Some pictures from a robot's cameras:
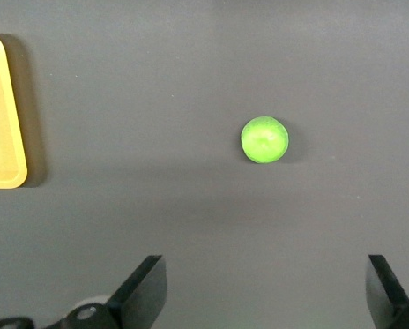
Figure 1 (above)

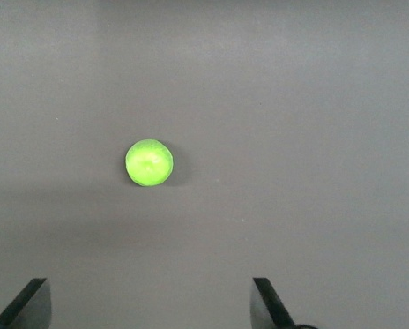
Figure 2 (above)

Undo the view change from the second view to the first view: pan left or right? Right.
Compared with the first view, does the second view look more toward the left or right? Right.
